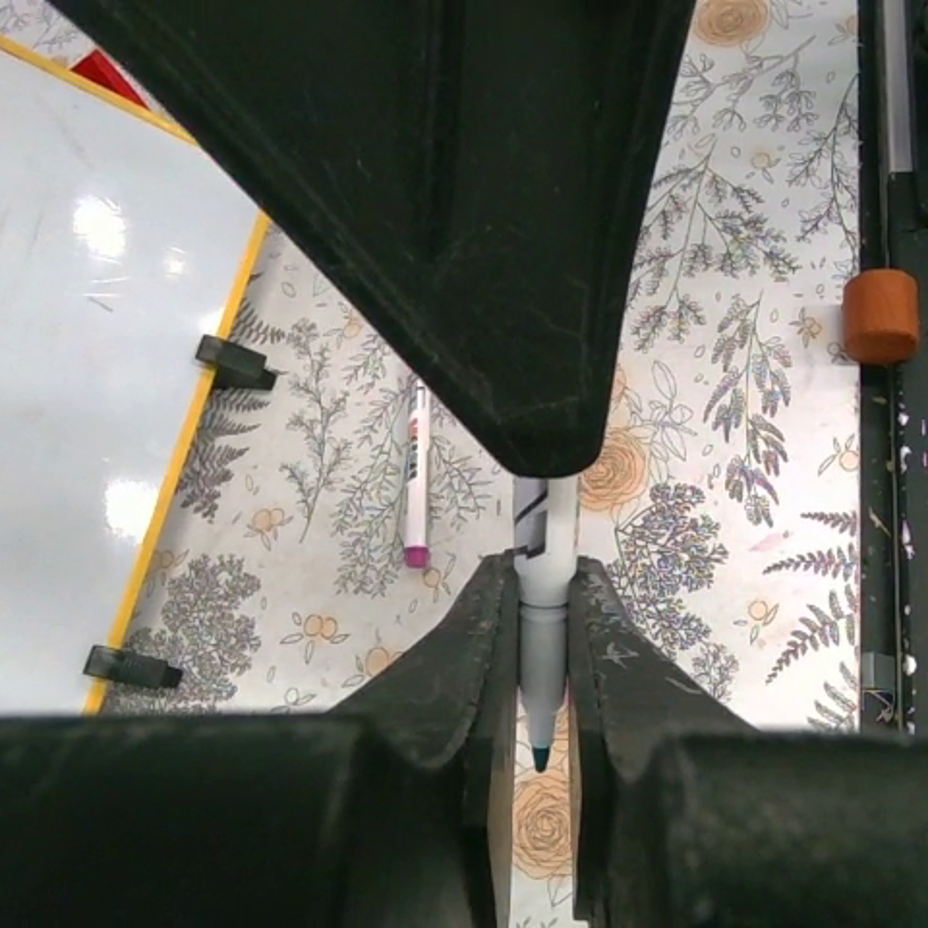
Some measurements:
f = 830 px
Query: What is the current distance between the fingertips and the marker at (542, 497)?
Result: I'd put it at 3.4cm.
